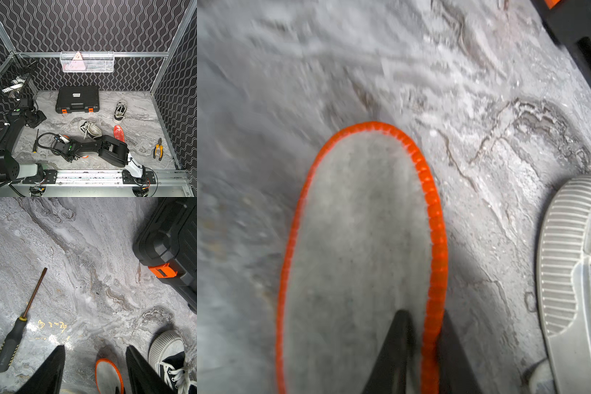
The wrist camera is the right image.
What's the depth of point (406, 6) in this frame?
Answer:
16 centimeters.
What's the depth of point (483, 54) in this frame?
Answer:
18 centimeters.
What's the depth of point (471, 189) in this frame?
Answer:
15 centimeters.
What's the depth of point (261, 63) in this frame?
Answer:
12 centimeters.
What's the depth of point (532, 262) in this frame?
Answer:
17 centimeters.
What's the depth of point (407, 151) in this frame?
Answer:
10 centimeters.
